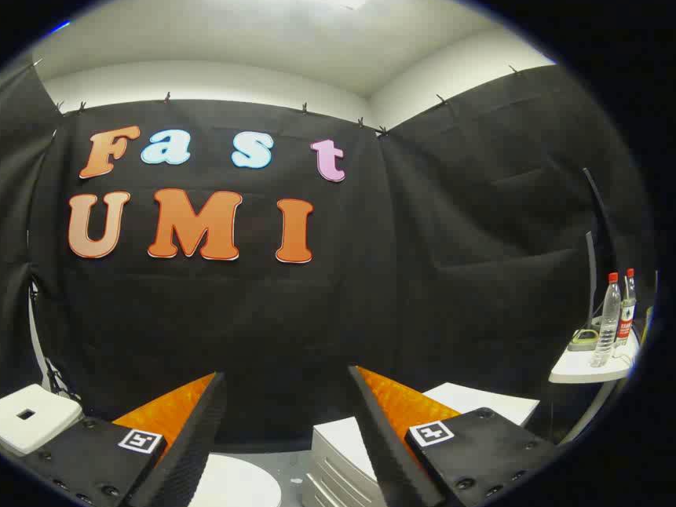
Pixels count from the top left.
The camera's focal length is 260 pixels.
Compute the depth of pixel (x=262, y=78) in camera coordinates. Report lengths in cm. Leave out the unit.
Answer:
158
In this photo, does the black cloth wall at pixel (x=262, y=323) lie less than 43 centimeters from the point the shot was taken from?
Answer:
No.
Estimate depth: pixel (x=387, y=337). Report lengths in cm. Leave out the unit.
Answer:
136
What is the distance between the camera and pixel (x=251, y=278)? Report lengths in cm. Leave out the unit.
Answer:
107
is pixel (x=213, y=276) more distant from the lens than pixel (x=304, y=338)
Answer:
No.
